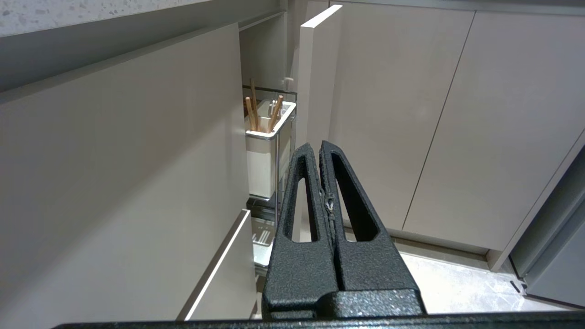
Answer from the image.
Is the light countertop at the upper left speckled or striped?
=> Speckled
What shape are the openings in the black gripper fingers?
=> Long, tapering slots
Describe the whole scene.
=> A black two-fingered gripper points toward an area of pale, flat-fronted cabinets. One narrow pull-out unit is open, showing a white container with wooden utensils in it. A light floor and more cabinet doors are visible on the right.
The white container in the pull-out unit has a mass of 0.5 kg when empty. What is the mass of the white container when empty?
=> 0.5 kg
Tell me the distance between the camera and the white utensil cup near (268, 150). In metres, please. Reply in plain English.
=> The distance from the camera to the white utensil cup near (268, 150) is 0.559 m.
